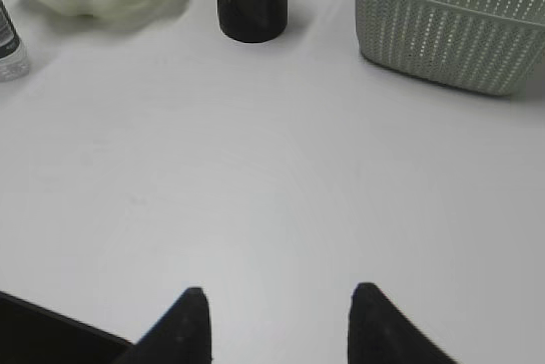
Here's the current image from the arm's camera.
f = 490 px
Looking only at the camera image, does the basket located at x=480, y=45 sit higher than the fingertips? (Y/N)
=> Y
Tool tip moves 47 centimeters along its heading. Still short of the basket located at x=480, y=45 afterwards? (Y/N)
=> N
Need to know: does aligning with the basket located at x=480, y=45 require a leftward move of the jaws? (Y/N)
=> N
